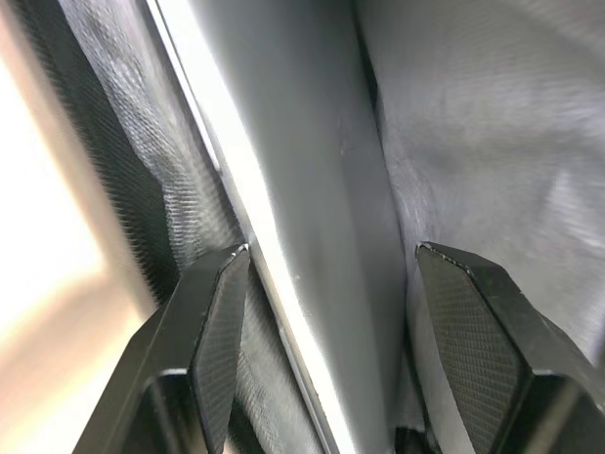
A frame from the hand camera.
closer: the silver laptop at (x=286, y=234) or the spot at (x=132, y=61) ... The spot at (x=132, y=61)
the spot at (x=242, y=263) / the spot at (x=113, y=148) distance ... 0.041 meters
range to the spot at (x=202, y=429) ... 0.065 meters
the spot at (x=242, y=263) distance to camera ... 0.095 meters
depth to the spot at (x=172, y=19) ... 0.080 meters
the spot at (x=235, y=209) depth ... 0.099 meters
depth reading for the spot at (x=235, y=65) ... 0.091 meters
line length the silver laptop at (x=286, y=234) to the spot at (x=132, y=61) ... 0.056 meters
